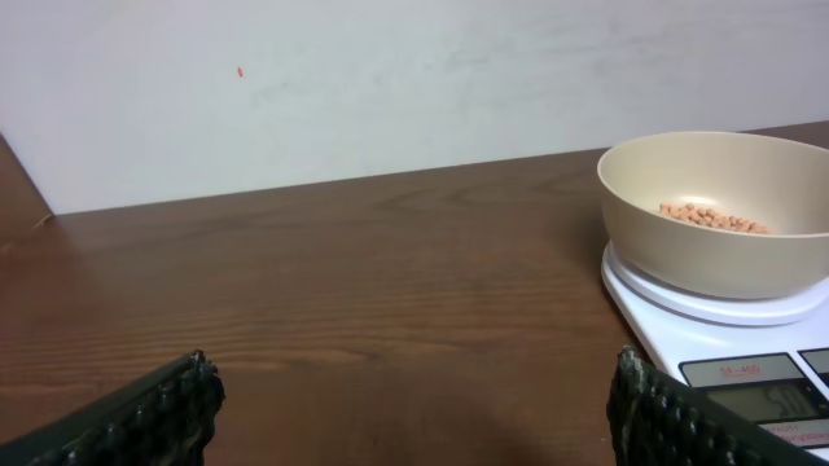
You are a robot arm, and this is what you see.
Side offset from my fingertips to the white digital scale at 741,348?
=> 20.1 cm to the right.
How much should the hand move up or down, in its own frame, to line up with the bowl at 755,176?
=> 3.3 cm down.
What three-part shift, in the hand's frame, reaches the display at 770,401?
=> 19.7 cm to the right, 11.4 cm down and 9.7 cm forward.
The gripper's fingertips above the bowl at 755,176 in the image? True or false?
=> False.
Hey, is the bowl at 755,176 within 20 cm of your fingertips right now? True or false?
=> False.
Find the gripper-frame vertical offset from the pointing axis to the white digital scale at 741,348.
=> 10.5 cm down.
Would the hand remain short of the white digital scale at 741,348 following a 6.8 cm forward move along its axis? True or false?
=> True.
